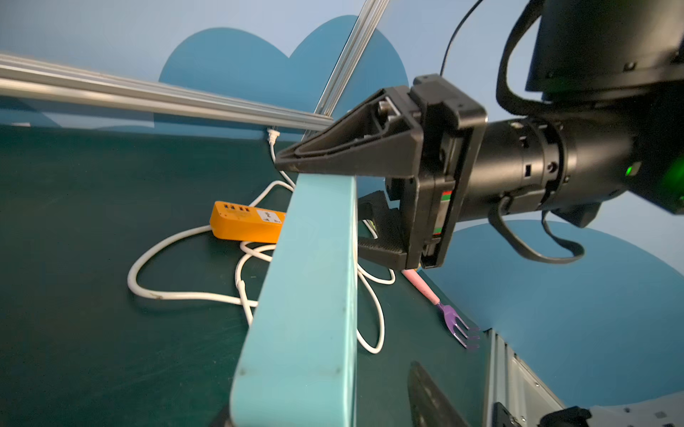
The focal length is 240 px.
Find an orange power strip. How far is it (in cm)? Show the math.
Position in the image: (238, 221)
Endpoints: (243, 240), (249, 206)
Size in pixels = sqrt((249 - 243)^2 + (240 - 206)^2) = 35 px
Physical size ≈ 4.7 cm
Distance = focal length * physical size / size in pixels = 240 * 4.7 / 35 = 32.2 cm
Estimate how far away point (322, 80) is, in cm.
60.6
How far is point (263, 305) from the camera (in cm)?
6.8
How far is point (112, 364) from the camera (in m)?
0.204
